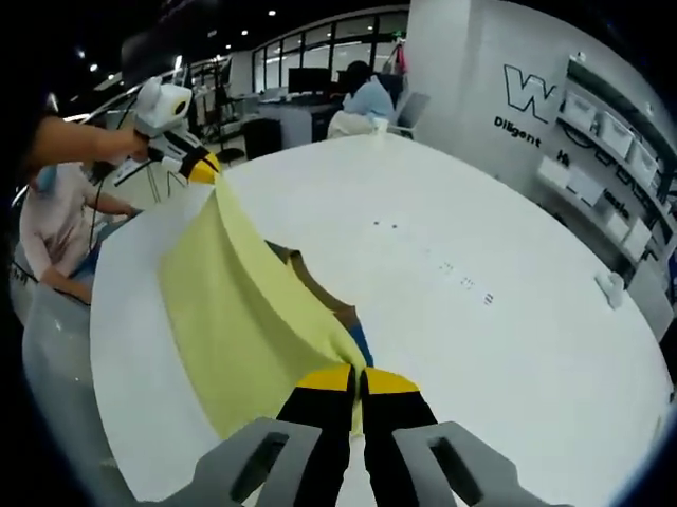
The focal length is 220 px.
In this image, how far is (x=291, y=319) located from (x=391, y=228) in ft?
0.908

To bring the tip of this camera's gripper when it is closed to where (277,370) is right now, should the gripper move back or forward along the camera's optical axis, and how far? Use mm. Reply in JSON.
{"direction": "forward", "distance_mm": 50}

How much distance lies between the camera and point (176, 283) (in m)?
0.253

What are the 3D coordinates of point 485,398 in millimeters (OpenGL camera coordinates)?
(155, -155, -189)

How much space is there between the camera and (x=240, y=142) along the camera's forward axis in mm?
3017

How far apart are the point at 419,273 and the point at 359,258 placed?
91 mm

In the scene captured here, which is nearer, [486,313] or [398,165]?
[486,313]

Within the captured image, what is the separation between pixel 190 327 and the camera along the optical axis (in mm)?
215

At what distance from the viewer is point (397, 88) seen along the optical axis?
5.721 feet

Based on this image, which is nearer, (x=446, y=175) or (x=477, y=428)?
(x=477, y=428)

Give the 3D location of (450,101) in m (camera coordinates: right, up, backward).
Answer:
(0.988, 1.620, -1.628)

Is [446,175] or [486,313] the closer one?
[486,313]

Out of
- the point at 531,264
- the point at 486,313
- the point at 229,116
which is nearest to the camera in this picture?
the point at 486,313

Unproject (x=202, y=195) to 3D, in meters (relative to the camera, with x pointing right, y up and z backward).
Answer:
(-0.363, 0.168, -0.444)

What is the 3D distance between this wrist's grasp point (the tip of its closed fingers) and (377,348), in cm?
11.6

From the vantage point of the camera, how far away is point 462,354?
0.231 metres

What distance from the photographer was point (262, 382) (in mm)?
172

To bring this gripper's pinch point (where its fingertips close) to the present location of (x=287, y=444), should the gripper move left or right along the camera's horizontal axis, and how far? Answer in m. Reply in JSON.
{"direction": "left", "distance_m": 0.029}

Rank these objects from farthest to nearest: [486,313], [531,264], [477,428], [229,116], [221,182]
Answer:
[229,116] → [531,264] → [486,313] → [221,182] → [477,428]

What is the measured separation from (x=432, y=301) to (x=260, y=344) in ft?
0.710

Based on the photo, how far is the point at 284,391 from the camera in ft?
0.551

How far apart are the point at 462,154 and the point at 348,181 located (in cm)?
220.8

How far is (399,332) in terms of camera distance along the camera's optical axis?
250 mm

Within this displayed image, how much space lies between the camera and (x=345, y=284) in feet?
0.960

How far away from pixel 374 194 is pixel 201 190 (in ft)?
1.443

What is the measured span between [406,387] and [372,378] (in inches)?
0.65

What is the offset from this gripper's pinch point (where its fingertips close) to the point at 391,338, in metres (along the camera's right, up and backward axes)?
(0.036, -0.030, -0.117)
